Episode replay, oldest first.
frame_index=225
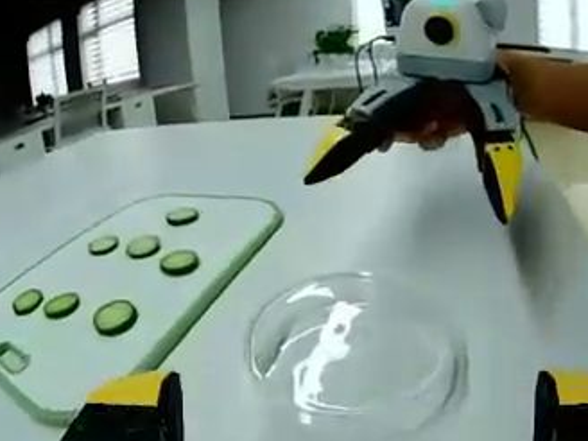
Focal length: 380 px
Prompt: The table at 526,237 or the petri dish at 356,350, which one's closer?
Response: The petri dish.

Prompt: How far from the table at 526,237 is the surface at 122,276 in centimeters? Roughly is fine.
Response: 32 centimeters.

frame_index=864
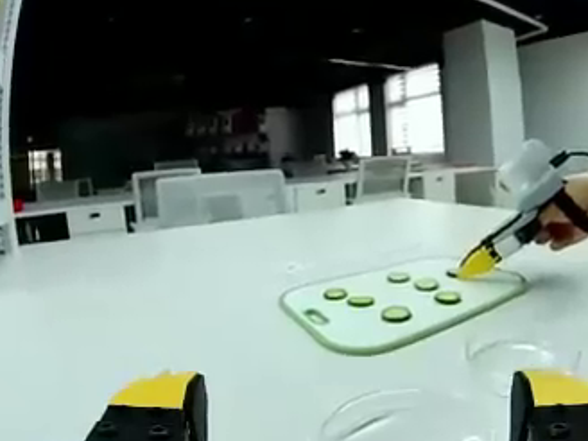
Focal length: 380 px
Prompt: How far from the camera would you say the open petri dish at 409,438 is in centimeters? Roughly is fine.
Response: 20 centimeters.

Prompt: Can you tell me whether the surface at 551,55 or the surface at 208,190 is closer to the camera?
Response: The surface at 208,190.

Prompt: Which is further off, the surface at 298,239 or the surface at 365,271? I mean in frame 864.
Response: The surface at 298,239.

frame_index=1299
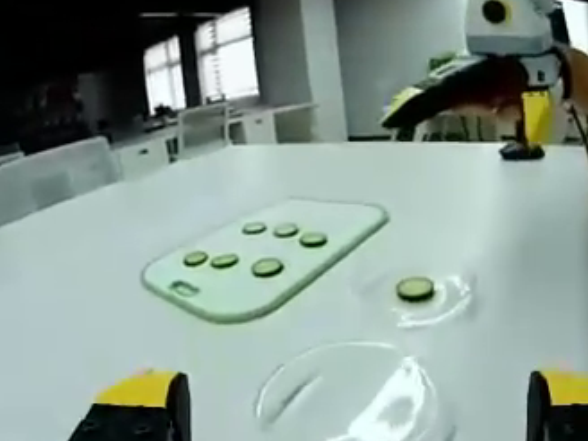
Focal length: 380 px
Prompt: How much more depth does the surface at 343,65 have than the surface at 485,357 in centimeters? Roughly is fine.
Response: 493 centimeters.

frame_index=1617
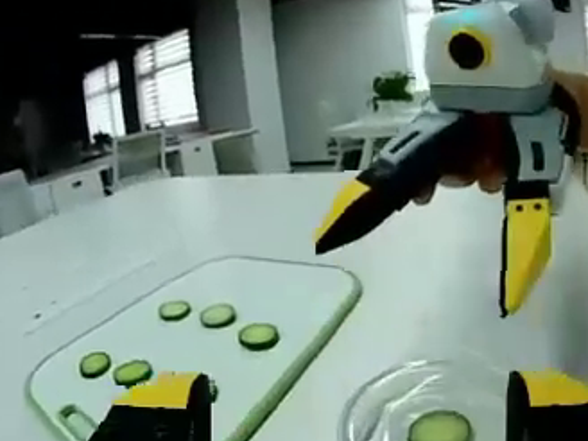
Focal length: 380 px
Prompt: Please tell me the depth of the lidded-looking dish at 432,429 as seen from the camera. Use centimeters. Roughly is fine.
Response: 16 centimeters.

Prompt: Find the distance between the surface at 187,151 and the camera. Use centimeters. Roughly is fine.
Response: 299 centimeters.

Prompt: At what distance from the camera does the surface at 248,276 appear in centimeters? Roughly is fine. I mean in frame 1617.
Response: 39 centimeters.

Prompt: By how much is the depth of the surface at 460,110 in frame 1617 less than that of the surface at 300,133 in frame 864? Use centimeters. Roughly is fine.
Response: 436 centimeters.

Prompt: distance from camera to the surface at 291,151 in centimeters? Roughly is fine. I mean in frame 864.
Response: 453 centimeters.

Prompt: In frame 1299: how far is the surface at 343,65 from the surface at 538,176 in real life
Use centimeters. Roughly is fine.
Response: 512 centimeters.

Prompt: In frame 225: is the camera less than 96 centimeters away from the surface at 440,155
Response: Yes.

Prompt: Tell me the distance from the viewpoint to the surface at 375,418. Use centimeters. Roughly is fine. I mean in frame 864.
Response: 23 centimeters.

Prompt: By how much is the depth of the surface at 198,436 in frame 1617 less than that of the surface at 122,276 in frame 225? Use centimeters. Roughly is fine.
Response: 19 centimeters.

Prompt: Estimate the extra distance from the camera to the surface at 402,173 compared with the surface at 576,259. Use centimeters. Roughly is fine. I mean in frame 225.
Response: 21 centimeters.

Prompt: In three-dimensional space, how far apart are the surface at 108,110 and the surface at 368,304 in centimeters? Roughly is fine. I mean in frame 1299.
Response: 435 centimeters.

